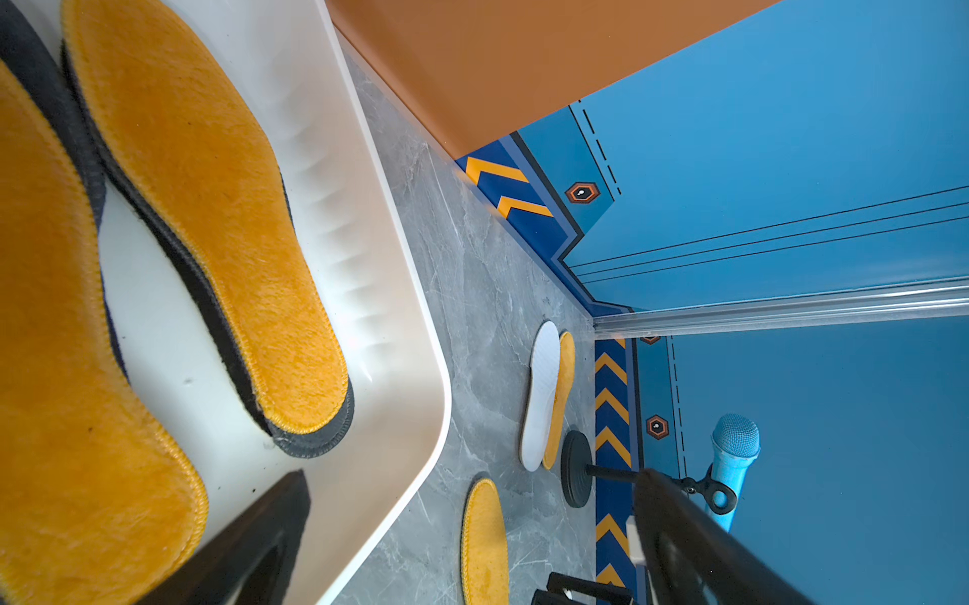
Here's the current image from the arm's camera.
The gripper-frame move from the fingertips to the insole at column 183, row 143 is 5.9 inches left, 3.0 inches up and 5.0 inches forward.
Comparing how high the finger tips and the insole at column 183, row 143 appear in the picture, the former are lower.
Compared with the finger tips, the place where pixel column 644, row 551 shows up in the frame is lower.
